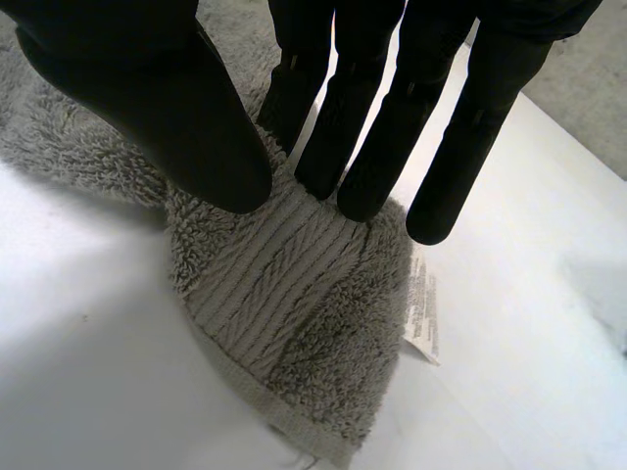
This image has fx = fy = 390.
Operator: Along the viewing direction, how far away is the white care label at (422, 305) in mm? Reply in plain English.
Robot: The distance between the camera and the white care label at (422, 305) comes out to 193 millimetres.
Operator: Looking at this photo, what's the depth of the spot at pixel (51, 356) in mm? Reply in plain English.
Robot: The range from the camera to the spot at pixel (51, 356) is 110 millimetres.
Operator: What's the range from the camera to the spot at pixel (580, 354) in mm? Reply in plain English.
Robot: The distance from the camera to the spot at pixel (580, 354) is 228 millimetres.
